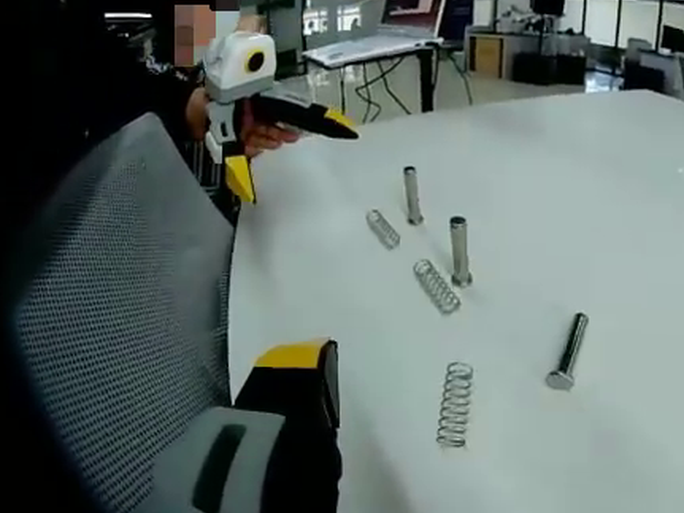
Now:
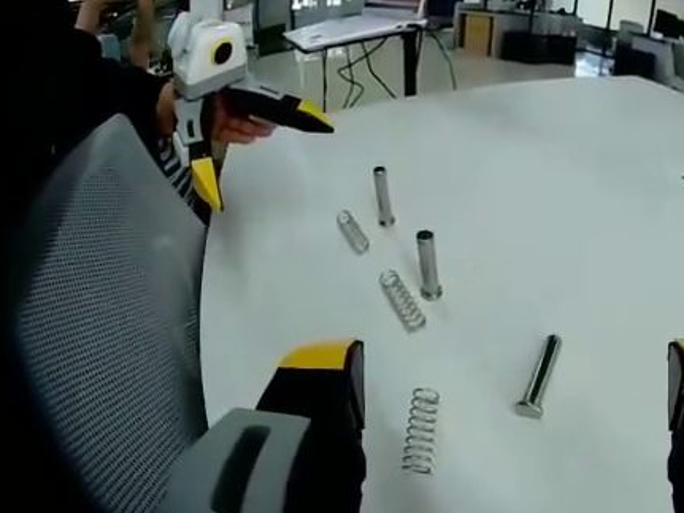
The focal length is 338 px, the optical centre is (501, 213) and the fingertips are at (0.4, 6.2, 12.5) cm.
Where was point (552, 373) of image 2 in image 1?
[580, 347]
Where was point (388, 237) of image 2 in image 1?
[417, 233]
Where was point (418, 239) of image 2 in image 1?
[451, 224]
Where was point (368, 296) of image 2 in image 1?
[401, 285]
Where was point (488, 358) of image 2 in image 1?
[518, 337]
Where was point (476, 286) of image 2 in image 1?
[504, 275]
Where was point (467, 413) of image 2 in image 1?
[500, 386]
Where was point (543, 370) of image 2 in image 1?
[572, 345]
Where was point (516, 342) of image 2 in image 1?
[544, 322]
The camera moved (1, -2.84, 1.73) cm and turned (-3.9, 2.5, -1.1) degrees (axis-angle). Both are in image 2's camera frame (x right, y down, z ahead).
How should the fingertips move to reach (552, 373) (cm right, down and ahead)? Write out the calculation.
In image 1: (580, 347)
Lens distortion: large, but it mostly cancels out here
With the camera's turn undone = (580, 347) rotated by (3.9, -2.5, 1.1) degrees = (561, 321)
Shift in y = 321 − 373 = -52 px
Pixels from centre = 321 − 213 = 108 px
Depth = (focal length × move down − pixels from centre × move ahead) / shift = (338 × (-2.84) − 108 × 1.73) / (-52) = (-959.92 − 186.84) / (-52) = -1146.76 / (-52) = 22.1 cm
Right of the camera ≈ 3.6 cm
Down from the camera ≈ 11.5 cm
From the fingertips = (right, down, depth) − fingertips = (3.6, 11.5, 22.1) − (0.4, 6.2, 12.5) = (3.2, 5.3, 9.6) cm
Between the fingers? no
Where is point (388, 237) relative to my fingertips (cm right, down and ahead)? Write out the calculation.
In image 1: (417, 233)
Lens distortion: small
With the camera's turn undone = (417, 233) rotated by (3.9, -2.5, 1.1) degrees = (401, 208)
Shift in y = 208 − 237 = -29 px
Pixels from centre = 208 − 213 = -5 px
Depth = (focal length × move down − pixels from centre × move ahead) / shift = (338 × (-2.84) − (-5) × 1.73) / (-29) = (-959.92 − (-8.65)) / (-29) = -951.27 / (-29) = 32.8 cm
Right of the camera ≈ -11.5 cm
Down from the camera ≈ 2.4 cm
From the fingertips = (right, down, depth) − fingertips = (-11.5, 2.4, 32.8) − (0.4, 6.2, 12.5) = (-11.9, -3.8, 20.3) cm
Between the fingers? no
